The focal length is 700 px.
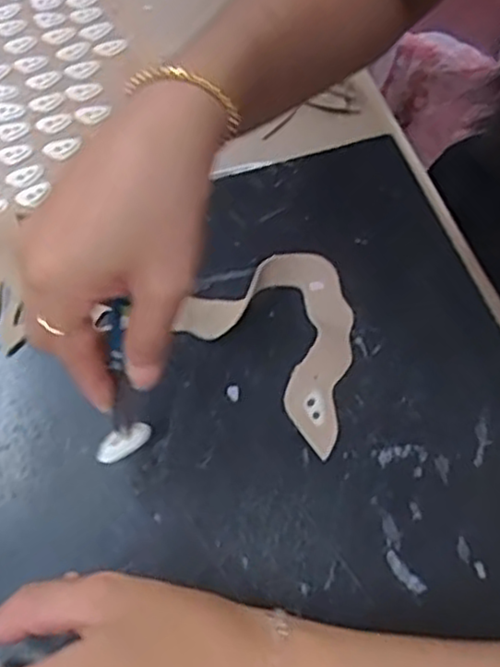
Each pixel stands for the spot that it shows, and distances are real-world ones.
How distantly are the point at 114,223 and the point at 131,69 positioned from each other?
0.978ft

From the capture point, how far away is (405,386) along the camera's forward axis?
14.44 inches

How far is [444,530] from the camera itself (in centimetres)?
33.5

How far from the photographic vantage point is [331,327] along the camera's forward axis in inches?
15.00

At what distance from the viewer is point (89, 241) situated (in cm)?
25.8

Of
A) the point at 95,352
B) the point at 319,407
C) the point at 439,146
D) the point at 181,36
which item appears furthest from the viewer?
the point at 439,146

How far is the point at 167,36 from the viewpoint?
1.698ft

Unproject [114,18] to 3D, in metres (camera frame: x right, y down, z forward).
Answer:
(-0.108, -0.251, 0.536)

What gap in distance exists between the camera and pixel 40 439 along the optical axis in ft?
1.17

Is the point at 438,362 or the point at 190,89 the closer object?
the point at 190,89

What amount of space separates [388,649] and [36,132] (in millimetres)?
389

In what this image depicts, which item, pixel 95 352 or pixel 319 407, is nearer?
pixel 95 352

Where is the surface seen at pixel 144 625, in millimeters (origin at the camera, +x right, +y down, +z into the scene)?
(-38, 105, 255)

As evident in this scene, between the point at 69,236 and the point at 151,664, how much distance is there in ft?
0.51

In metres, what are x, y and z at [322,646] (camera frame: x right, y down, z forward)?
(0.026, 0.116, 0.270)

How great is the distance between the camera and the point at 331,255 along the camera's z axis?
0.40 meters

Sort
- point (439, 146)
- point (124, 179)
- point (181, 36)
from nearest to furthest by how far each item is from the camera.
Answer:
point (124, 179) → point (181, 36) → point (439, 146)

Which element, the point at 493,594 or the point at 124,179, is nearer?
the point at 124,179

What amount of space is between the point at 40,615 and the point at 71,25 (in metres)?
0.45

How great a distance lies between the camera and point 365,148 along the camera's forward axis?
443 millimetres

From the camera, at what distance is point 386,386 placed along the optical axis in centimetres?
36.7

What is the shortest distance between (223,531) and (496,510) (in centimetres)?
12.7

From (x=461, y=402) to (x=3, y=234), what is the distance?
0.28m
